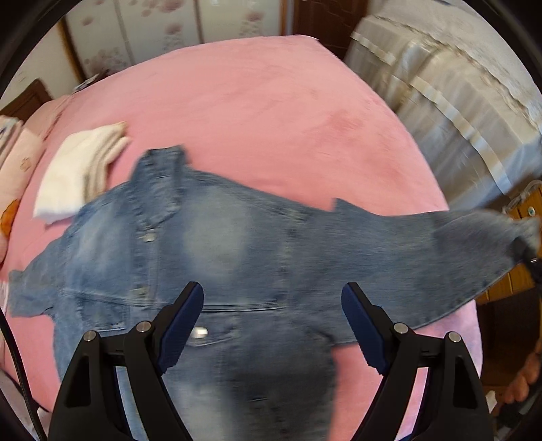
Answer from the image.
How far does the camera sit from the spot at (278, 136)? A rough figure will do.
41 cm.
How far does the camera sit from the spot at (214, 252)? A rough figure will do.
31 cm.
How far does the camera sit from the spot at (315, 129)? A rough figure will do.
42 cm.
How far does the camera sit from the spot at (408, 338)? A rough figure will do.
6 cm.
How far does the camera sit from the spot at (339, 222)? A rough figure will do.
28 cm.
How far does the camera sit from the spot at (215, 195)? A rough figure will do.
35 cm.
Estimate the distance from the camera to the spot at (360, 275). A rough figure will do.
28 cm.
